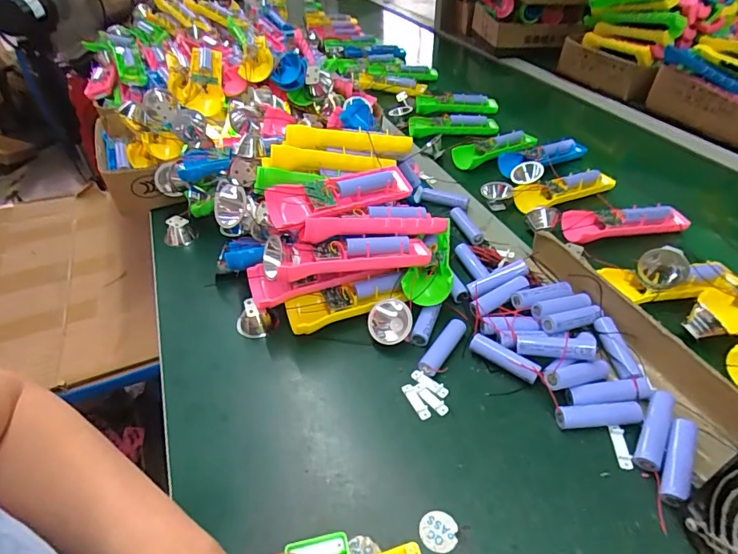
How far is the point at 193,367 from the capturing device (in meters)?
0.446

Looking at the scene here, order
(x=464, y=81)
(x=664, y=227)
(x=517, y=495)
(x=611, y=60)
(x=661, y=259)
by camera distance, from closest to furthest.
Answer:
(x=517, y=495)
(x=661, y=259)
(x=664, y=227)
(x=611, y=60)
(x=464, y=81)

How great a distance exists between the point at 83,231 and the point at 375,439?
2.768 feet

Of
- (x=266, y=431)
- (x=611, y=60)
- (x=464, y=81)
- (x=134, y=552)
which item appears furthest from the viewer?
(x=464, y=81)

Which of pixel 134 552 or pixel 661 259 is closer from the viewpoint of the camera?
pixel 134 552

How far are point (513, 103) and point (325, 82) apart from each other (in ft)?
2.294

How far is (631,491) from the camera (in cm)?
33.9

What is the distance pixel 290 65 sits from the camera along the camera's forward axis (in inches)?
26.48

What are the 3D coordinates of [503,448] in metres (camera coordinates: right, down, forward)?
(0.111, 0.141, 0.368)

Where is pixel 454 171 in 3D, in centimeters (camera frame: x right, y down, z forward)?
(14.2, -17.6, 75.0)

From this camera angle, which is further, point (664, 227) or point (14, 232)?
point (14, 232)

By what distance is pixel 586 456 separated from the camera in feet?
1.181

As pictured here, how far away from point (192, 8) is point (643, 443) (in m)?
1.115

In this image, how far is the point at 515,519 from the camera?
0.328m

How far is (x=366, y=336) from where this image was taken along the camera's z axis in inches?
18.22

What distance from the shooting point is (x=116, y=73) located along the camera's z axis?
81.1cm

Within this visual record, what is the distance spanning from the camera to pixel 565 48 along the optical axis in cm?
96.3

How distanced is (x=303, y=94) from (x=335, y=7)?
182.8 centimetres

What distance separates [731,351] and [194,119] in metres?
0.654

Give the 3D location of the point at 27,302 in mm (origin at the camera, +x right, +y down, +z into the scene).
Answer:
(-594, 44, 783)

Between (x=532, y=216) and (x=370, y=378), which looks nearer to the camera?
(x=370, y=378)

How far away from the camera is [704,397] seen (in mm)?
381

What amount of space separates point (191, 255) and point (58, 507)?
1.172 ft
